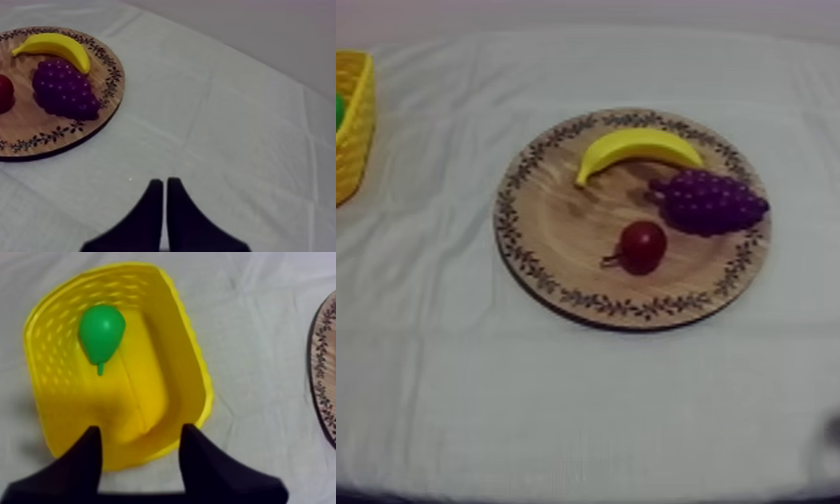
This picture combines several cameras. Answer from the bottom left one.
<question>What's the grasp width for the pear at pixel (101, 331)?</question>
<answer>I'd say 6.5 cm.</answer>
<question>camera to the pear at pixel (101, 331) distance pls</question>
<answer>Around 35.3 cm.</answer>
